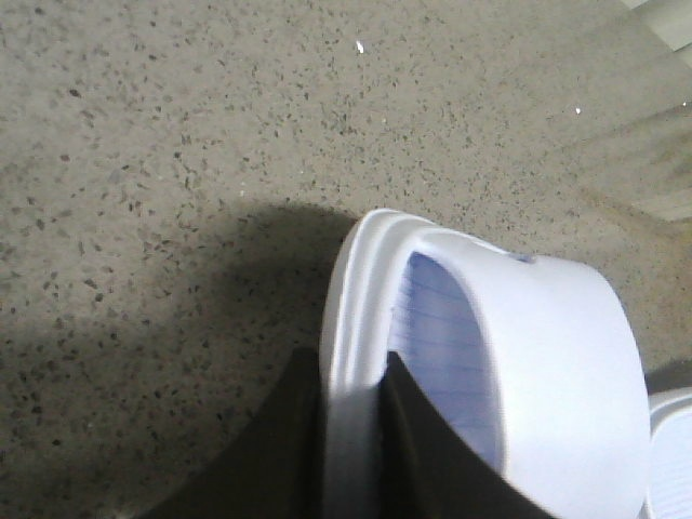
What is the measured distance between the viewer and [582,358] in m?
0.155

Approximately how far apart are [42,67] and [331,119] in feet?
0.339

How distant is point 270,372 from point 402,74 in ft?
0.512

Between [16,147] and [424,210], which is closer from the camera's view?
[16,147]

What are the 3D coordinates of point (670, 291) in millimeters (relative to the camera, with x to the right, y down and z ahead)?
(268, 44, 445)

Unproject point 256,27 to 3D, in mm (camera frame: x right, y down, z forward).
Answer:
(-33, -78, 199)

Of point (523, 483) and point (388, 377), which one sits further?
point (523, 483)

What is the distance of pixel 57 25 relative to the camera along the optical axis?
0.489 ft

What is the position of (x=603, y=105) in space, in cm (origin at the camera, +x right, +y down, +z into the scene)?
(20.8, -10.7, 43.5)

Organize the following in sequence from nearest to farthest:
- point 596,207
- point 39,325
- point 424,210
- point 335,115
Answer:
point 39,325 < point 335,115 < point 424,210 < point 596,207

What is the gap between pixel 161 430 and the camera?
144 mm

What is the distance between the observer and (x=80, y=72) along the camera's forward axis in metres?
0.150

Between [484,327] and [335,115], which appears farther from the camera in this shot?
[335,115]

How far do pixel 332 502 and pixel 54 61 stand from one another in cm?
13.2

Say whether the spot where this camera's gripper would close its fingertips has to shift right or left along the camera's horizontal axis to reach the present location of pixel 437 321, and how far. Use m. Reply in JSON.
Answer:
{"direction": "right", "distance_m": 0.028}

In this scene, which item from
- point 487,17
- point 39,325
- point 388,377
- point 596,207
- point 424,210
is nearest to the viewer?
point 388,377

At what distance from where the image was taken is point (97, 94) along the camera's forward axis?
15.2 centimetres

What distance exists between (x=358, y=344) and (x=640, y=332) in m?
0.347

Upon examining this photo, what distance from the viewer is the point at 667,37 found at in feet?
1.988

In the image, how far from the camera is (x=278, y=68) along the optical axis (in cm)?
20.1

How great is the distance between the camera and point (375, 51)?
0.801 ft

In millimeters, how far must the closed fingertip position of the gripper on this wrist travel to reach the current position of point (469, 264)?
54

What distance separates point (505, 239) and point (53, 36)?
0.223 meters

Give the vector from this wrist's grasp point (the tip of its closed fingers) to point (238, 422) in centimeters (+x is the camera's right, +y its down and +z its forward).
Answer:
(-3.2, 2.2, 4.3)

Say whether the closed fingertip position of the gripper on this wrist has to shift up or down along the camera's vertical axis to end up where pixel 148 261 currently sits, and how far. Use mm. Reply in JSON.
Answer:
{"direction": "up", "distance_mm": 27}

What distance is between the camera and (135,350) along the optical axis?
144 millimetres

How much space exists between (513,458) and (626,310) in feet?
0.941
